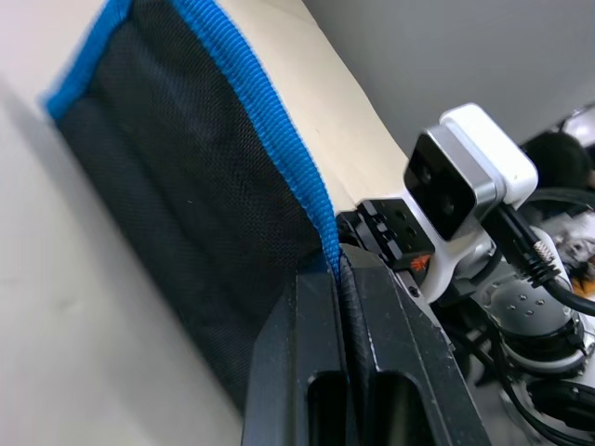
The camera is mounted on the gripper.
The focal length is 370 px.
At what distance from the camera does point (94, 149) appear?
The camera is 15.1 cm from point (94, 149).
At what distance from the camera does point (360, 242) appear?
The camera is 17.8 cm from point (360, 242).
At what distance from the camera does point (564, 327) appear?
The camera is 24.2 cm from point (564, 327).
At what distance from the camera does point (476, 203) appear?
The camera is 13.8 cm from point (476, 203).
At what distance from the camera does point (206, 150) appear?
The camera is 10.4 cm from point (206, 150).
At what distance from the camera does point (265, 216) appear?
The camera is 9.8 cm from point (265, 216).
